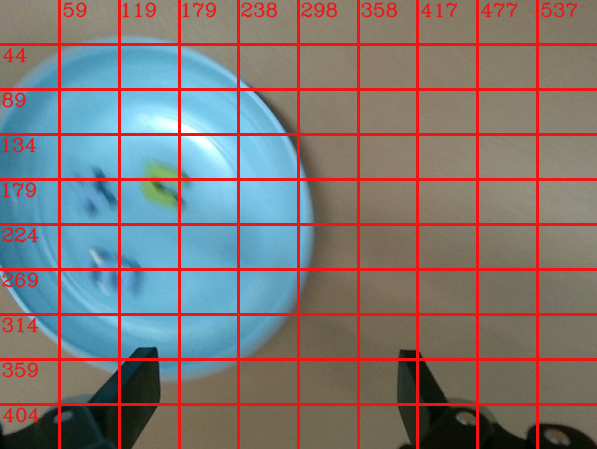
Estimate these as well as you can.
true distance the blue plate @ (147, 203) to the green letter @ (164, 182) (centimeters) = 1.8
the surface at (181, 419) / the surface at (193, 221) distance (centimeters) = 14.7
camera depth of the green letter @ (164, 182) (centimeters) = 25.1
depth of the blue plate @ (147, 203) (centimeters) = 25.8
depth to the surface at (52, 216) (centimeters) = 26.4
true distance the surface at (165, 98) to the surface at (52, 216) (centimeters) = 10.8
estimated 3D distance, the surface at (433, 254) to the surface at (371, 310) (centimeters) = 5.3
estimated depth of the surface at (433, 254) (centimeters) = 25.2
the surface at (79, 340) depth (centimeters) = 26.3
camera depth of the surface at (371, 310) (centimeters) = 26.3
